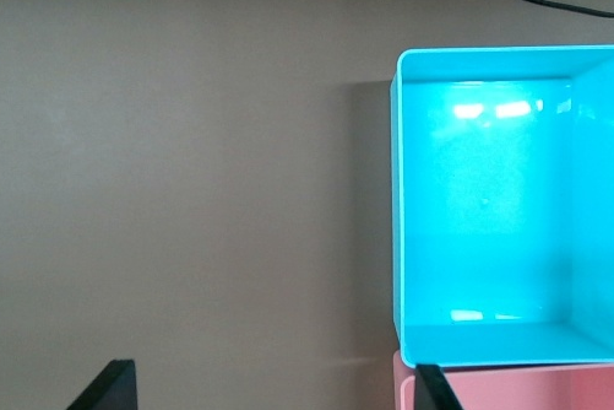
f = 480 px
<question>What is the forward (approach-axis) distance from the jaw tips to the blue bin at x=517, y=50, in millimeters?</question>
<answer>322 mm</answer>
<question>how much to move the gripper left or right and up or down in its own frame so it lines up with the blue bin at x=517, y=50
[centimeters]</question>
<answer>21.9 cm right, 17.1 cm up</answer>
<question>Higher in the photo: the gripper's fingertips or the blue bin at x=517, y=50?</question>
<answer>the blue bin at x=517, y=50</answer>
